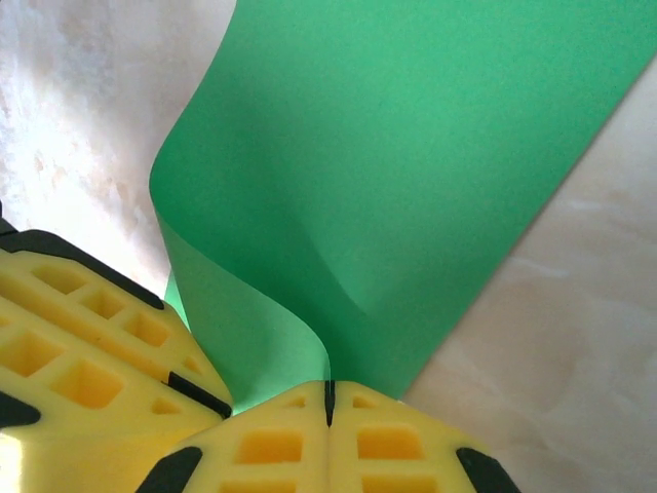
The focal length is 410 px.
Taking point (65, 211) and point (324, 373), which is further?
point (65, 211)

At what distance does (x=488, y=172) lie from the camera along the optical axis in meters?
0.077

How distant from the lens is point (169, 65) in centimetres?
13.3

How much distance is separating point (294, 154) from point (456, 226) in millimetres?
46

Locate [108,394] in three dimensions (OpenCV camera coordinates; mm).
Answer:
(-43, 28, 78)

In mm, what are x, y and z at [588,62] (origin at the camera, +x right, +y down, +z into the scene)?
(42, -30, 64)

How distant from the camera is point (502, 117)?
7.4cm

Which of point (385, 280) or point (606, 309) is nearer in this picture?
point (606, 309)

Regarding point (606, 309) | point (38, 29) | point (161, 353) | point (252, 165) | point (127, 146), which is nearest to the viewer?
point (606, 309)

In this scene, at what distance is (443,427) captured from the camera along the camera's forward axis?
0.069 meters

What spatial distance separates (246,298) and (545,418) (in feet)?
0.245

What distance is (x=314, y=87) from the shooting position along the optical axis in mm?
98

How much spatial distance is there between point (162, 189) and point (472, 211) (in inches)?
3.88

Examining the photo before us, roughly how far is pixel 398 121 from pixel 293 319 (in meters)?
0.054

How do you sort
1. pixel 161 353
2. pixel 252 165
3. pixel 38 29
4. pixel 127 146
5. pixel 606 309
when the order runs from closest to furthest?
pixel 606 309 < pixel 161 353 < pixel 252 165 < pixel 127 146 < pixel 38 29

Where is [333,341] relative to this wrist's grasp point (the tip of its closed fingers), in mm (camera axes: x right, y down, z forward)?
(1, -12, 11)

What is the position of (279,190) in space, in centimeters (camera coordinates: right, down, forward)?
(-1.3, -1.6, 10.9)

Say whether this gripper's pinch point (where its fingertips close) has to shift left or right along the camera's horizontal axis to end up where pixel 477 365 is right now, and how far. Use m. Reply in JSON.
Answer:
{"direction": "right", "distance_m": 0.031}

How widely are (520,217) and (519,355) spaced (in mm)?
27

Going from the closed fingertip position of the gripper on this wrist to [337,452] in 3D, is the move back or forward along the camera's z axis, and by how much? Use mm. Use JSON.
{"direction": "back", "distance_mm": 31}

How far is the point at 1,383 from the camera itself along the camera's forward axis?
63 mm

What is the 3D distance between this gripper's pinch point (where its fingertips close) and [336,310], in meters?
0.022

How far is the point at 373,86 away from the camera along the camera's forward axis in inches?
3.49

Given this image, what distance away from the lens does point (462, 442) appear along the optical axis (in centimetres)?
6.5

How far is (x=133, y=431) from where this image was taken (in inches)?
2.74

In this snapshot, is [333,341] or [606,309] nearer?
[606,309]

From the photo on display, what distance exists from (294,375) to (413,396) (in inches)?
1.17
